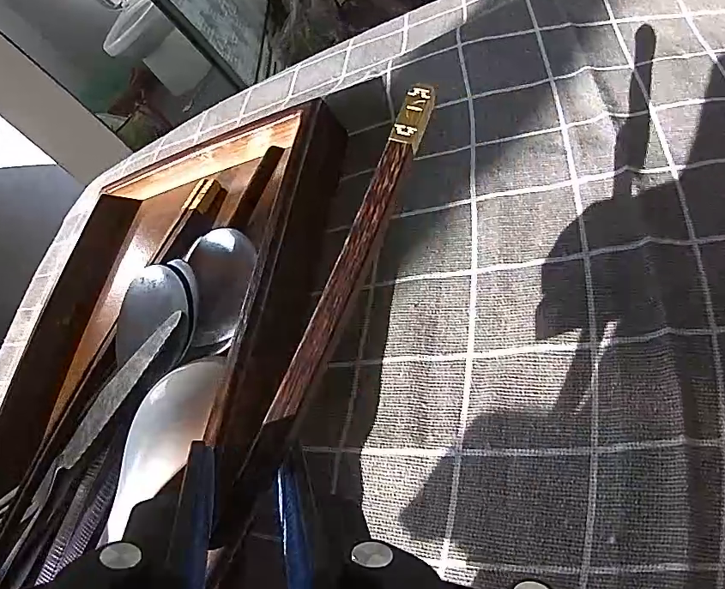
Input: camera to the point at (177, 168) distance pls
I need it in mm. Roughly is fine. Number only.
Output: 291
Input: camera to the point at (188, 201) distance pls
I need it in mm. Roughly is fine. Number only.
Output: 270
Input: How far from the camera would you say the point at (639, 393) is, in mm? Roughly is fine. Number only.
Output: 134
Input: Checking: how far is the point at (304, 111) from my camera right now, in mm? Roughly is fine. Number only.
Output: 243
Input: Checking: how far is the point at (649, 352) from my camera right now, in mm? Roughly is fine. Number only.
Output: 138
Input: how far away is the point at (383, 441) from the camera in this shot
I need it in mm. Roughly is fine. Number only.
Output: 163
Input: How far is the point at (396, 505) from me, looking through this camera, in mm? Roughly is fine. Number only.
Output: 150
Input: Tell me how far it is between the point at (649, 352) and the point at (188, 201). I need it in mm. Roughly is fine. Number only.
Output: 231
